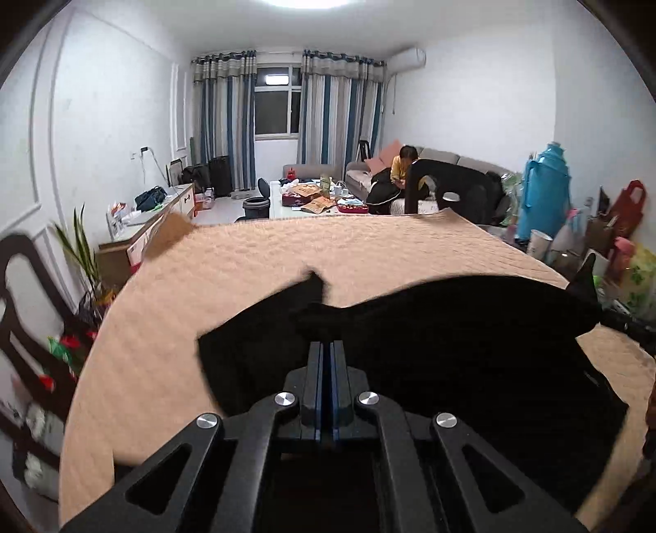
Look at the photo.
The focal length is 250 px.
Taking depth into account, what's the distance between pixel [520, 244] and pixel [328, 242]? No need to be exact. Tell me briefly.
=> About 23 inches, straight-line.
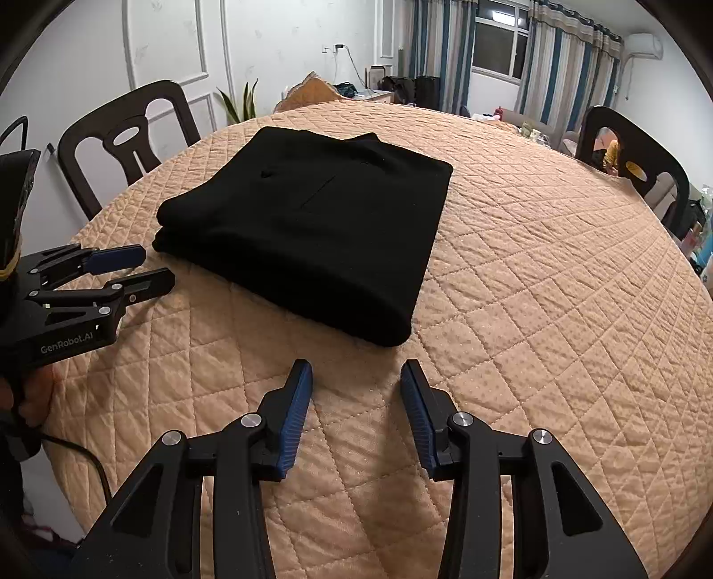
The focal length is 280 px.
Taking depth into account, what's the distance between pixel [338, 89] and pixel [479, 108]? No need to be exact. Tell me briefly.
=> About 97 inches, straight-line.
